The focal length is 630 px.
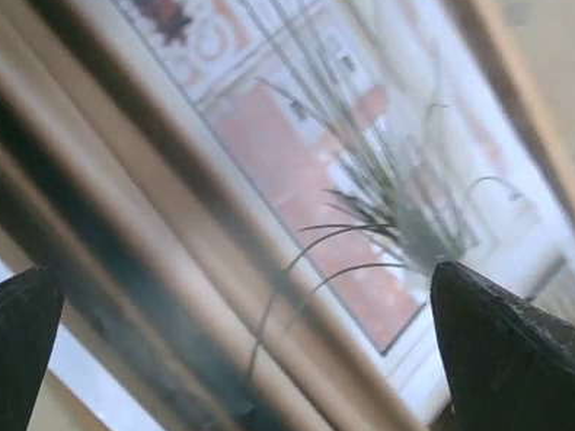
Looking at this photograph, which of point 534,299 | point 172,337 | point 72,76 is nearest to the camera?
point 72,76

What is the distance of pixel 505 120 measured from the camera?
417 mm

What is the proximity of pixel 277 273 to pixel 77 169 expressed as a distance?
0.117 m

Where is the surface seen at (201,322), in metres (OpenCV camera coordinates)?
(-0.043, 0.053, 0.319)

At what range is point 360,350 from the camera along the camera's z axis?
0.368 meters

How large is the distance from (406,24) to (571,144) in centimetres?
16.9

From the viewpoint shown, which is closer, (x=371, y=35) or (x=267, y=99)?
(x=267, y=99)

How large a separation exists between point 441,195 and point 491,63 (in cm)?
9.8

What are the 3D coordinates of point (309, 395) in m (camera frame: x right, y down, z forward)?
(0.012, 0.099, 0.353)

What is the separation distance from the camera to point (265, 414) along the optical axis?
13.41 inches

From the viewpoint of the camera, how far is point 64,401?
0.949 feet

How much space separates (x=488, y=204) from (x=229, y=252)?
0.186m

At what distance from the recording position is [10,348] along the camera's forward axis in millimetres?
120

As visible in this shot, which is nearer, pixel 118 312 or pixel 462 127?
pixel 118 312

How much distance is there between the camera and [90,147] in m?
0.286

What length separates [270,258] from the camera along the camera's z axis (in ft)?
1.102

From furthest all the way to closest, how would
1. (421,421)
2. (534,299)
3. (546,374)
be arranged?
(534,299), (421,421), (546,374)

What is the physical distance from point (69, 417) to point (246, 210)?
0.422 ft

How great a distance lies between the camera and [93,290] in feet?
0.959

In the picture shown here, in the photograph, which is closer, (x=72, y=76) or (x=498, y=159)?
(x=72, y=76)

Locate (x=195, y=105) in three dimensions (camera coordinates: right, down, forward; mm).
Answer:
(-46, -55, 310)

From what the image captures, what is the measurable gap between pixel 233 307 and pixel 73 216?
0.095 meters

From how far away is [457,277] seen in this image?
0.135m
